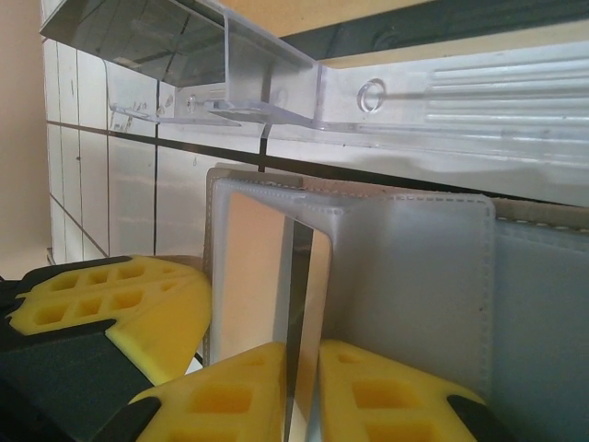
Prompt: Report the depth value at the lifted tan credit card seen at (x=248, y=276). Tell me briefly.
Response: 0.112 meters or so.

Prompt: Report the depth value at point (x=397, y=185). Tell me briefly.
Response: 0.086 meters or so.

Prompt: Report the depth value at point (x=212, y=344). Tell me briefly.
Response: 0.136 meters or so.

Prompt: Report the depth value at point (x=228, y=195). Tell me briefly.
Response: 0.118 meters or so.

